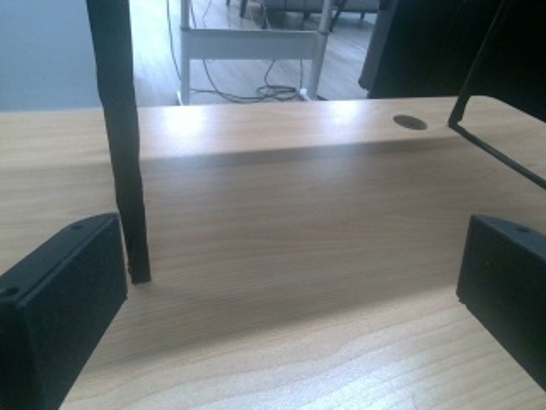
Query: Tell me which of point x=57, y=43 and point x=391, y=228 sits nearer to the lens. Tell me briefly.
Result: Point x=391, y=228.
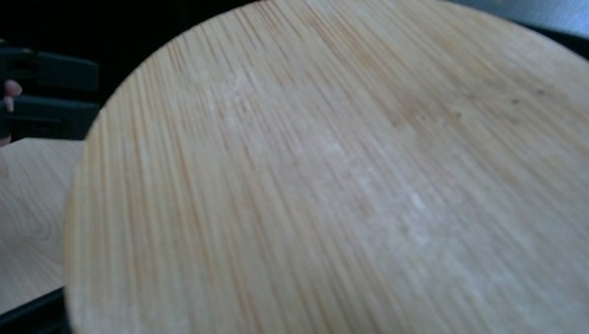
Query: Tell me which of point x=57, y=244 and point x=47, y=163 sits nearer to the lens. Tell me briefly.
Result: Point x=57, y=244.
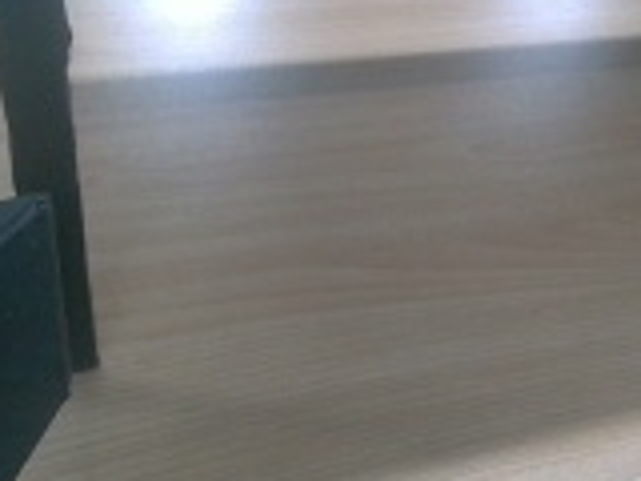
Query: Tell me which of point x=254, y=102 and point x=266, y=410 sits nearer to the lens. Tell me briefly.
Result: Point x=266, y=410.
